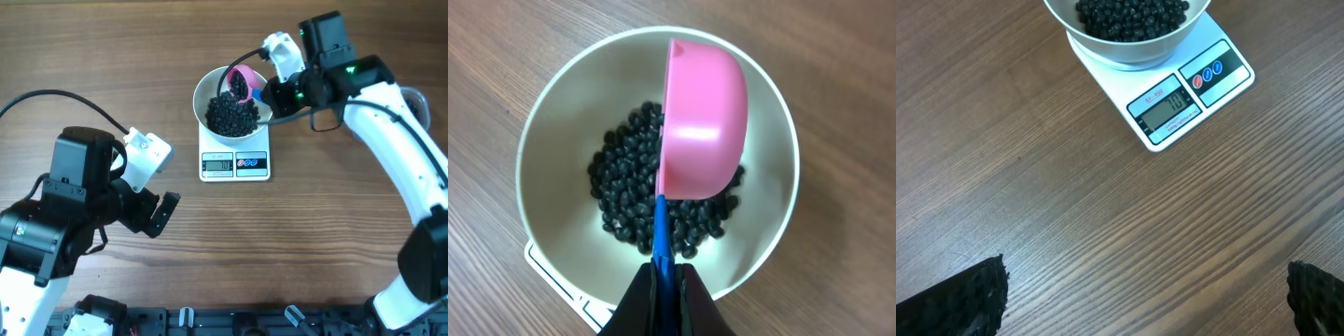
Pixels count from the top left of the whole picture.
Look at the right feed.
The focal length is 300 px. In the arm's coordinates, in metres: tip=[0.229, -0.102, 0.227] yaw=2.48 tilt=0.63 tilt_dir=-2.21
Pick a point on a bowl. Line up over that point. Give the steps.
Bowl: pixel (1134, 47)
Going straight down, the gripper lands at: (1157, 238)
Error right in the picture ~ -0.020 m
Error up in the picture ~ 0.164 m
Picture right, in the arm's axes = (cos(yaw), sin(yaw)) = (cos(2.48), sin(2.48)) = (-0.789, 0.614)
Picture up, in the arm's axes = (-sin(yaw), cos(yaw)) = (-0.614, -0.789)
Move = error right * picture right + error up * picture up = -0.020 * (-0.789, 0.614) + 0.164 * (-0.614, -0.789) = (-0.085, -0.142) m
New position = tip + move = (0.229, -0.102) + (-0.085, -0.142) = (0.144, -0.244) m
Distance to move = sqrt((-0.085)**2 + (-0.142)**2) = 0.165 m
Already lined up (within 0.02 m)? 0.165 >= 0.02, so no
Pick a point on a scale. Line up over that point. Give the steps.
Scale: pixel (1229, 51)
Going straight down, the gripper lands at: (1157, 238)
Error right in the picture ~ 0.081 m
Error up in the picture ~ 0.209 m
Picture right, in the arm's axes = (cos(yaw), sin(yaw)) = (cos(2.48), sin(2.48)) = (-0.789, 0.614)
Picture up, in the arm's axes = (-sin(yaw), cos(yaw)) = (-0.614, -0.789)
Move = error right * picture right + error up * picture up = 0.081 * (-0.789, 0.614) + 0.209 * (-0.614, -0.789) = (-0.192, -0.115) m
New position = tip + move = (0.229, -0.102) + (-0.192, -0.115) = (0.037, -0.217) m
Distance to move = sqrt((-0.192)**2 + (-0.115)**2) = 0.224 m
Already lined up (within 0.02 m)? 0.224 >= 0.02, so no
